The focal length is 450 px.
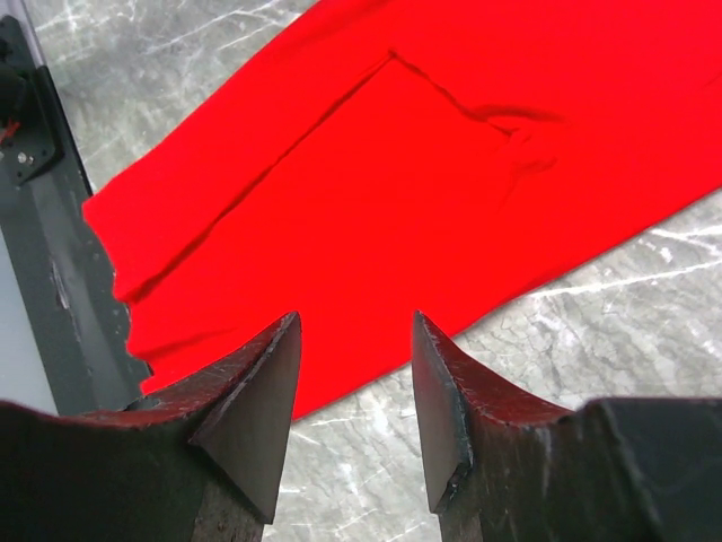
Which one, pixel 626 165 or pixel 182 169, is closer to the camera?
pixel 626 165

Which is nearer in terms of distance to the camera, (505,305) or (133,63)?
(505,305)

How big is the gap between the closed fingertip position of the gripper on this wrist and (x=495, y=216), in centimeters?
18.6

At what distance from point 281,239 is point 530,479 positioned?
32.6 cm

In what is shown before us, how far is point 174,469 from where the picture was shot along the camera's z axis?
0.185ft

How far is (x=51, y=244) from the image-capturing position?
0.445 meters

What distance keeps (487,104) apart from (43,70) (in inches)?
18.85

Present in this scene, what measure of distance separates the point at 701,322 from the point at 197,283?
0.365 m

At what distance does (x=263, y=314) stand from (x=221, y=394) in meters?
0.282

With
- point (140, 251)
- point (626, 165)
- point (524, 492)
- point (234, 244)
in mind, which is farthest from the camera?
point (140, 251)

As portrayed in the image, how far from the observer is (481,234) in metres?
0.304

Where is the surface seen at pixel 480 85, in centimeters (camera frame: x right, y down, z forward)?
(7.7, -12.8, 30.9)

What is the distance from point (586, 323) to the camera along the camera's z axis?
0.920ft

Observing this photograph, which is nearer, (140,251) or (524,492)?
(524,492)

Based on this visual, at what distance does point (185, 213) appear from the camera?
39.1 centimetres

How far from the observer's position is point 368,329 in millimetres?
324

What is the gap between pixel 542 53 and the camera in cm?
29.7

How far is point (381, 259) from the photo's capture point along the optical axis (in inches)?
12.85

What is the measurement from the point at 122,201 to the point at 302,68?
212 mm

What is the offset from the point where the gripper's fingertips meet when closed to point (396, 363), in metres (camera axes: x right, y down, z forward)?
(0.024, 0.048, 0.165)

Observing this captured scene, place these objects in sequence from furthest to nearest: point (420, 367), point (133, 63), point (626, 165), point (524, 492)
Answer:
point (133, 63)
point (626, 165)
point (420, 367)
point (524, 492)

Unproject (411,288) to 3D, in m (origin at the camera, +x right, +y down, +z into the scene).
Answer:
(0.029, 0.014, 0.316)

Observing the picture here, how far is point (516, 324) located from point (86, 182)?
43.1 cm

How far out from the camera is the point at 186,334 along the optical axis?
375mm

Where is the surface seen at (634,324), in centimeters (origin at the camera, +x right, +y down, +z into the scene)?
(16.3, 3.4, 27.1)

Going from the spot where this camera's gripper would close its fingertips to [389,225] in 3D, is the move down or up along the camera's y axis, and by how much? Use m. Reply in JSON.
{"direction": "up", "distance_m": 0.050}

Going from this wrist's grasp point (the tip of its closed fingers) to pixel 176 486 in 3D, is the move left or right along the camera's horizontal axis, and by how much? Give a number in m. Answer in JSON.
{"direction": "left", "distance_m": 0.020}
